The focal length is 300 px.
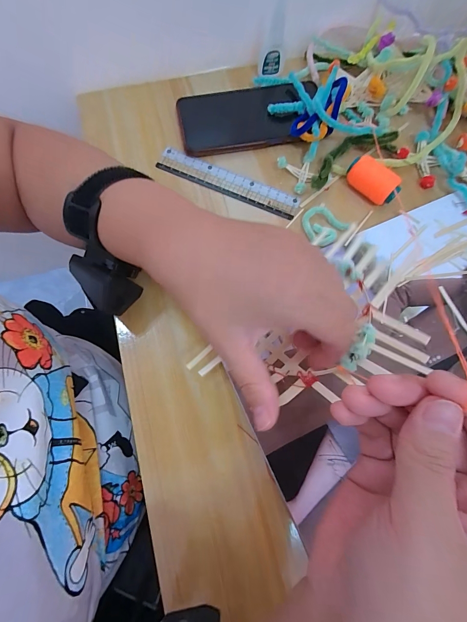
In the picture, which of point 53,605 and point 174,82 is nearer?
point 53,605

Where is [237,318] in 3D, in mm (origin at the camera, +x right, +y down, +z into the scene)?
(2, 5, 171)

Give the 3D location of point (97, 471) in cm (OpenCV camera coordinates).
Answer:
(-11.1, 13.1, 24.2)

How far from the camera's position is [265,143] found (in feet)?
1.072

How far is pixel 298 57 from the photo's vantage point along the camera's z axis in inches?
14.91

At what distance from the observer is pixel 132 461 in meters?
0.286

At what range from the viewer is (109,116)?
0.342 meters

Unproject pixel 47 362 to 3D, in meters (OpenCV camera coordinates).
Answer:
(-0.131, 0.036, 0.208)

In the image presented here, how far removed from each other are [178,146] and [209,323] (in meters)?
0.249

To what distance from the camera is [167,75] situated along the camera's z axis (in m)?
0.357

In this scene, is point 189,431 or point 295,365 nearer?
point 295,365

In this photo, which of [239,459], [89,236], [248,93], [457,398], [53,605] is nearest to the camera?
[457,398]

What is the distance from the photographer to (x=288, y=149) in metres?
0.334

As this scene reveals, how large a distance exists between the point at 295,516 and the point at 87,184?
0.288m

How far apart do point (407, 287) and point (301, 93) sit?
0.788ft

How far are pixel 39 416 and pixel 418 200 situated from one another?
1.292ft

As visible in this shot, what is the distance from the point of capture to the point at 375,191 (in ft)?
0.972

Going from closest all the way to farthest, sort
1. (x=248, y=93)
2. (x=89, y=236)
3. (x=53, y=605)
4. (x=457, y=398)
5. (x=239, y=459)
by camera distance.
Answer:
(x=457, y=398) < (x=53, y=605) < (x=89, y=236) < (x=239, y=459) < (x=248, y=93)

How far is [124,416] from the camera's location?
0.304 m

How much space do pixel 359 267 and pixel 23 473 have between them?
0.260m

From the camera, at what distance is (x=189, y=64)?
1.109ft

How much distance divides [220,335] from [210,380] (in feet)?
0.309

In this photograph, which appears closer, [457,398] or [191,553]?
[457,398]
